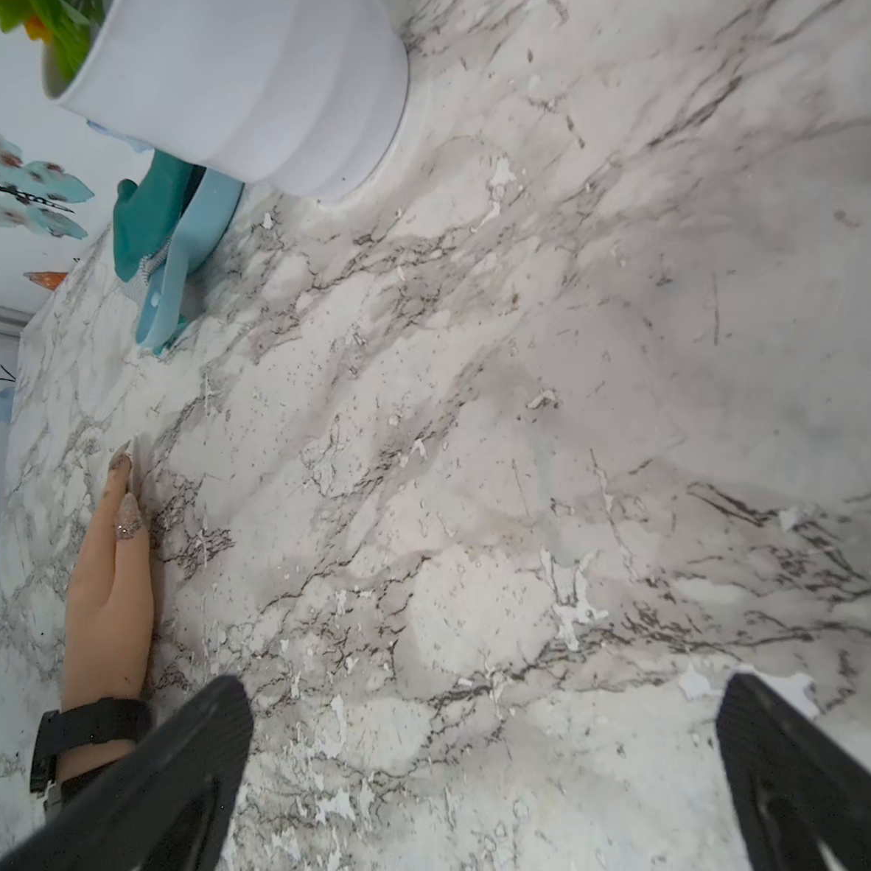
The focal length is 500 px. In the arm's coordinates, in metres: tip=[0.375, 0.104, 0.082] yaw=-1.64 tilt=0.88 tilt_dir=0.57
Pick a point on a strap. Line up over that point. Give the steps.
Strap: pixel (110, 718)
Where the gripper would land: (614, 642)
Gap right in the image ≈ -0.299 m
Gap up in the image ≈ -0.071 m
Image right, in the arm's axes = (cos(yaw), sin(yaw)) = (cos(-1.64), sin(-1.64)) = (-0.069, -0.998)
Image up, in the arm's axes = (-sin(yaw), cos(yaw)) = (0.998, -0.069)
Move = gap right × image right + gap up × image up = -0.299 × (-0.069, -0.998) + (-0.071) × (0.998, -0.069) = (-0.050, 0.303) m
Target = tip + move = (0.375, 0.104) + (-0.050, 0.303) = (0.325, 0.407) m
Length of the move = √((-0.050)² + 0.303²) = 0.307 m
Lined up to begin with (within 0.02 m)? 0.307 ≥ 0.02, so no
